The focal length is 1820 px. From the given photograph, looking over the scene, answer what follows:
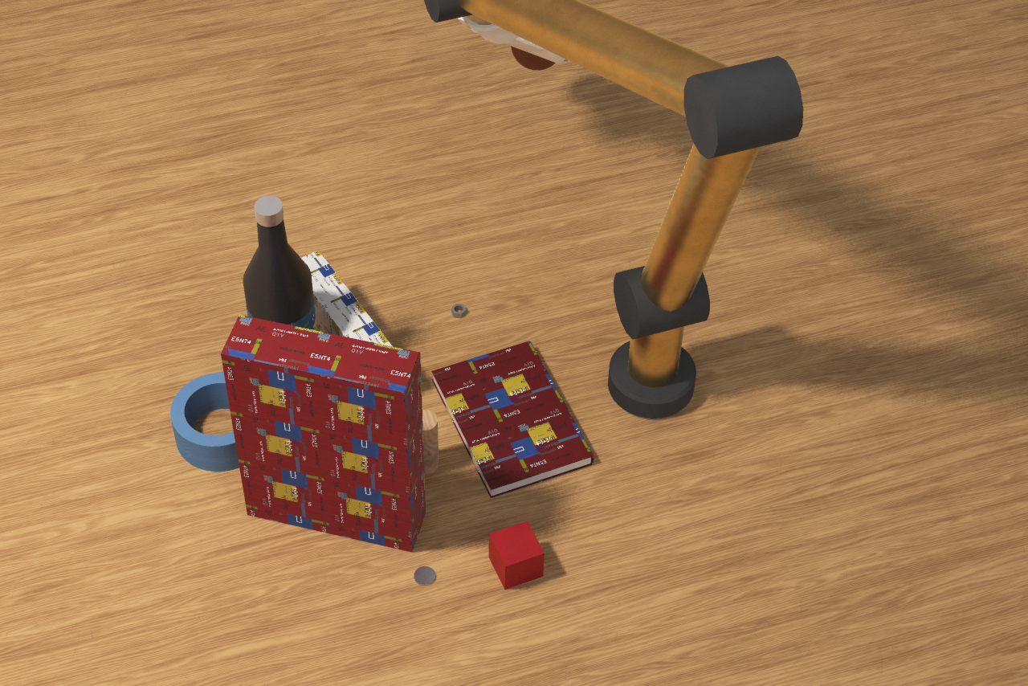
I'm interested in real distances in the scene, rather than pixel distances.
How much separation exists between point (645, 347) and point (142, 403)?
59.4 cm

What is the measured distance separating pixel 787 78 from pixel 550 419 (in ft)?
1.981

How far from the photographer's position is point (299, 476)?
195.9cm

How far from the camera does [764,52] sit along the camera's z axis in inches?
101.12

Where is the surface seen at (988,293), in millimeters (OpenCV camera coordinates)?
(593, -62, 2280)

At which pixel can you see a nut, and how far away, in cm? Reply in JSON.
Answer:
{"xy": [458, 313], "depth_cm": 223.2}

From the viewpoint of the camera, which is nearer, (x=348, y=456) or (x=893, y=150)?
(x=348, y=456)

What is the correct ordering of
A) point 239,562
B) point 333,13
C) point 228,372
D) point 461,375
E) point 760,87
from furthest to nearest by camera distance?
point 333,13 > point 461,375 > point 239,562 > point 228,372 > point 760,87

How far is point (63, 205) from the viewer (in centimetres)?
235.2

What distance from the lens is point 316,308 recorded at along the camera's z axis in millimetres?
2144

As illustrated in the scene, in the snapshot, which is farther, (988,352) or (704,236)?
(988,352)

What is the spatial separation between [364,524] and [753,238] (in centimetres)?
66.8

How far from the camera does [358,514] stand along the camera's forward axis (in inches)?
78.15

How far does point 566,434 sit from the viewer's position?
6.902 feet

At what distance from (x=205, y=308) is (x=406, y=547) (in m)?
0.441

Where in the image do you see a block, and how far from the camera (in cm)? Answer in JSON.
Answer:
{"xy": [516, 555], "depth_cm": 196.1}

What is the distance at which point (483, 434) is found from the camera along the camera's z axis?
6.895ft

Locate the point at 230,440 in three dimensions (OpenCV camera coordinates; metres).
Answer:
(-0.319, 0.110, 2.051)

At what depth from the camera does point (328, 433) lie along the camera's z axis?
6.183 ft
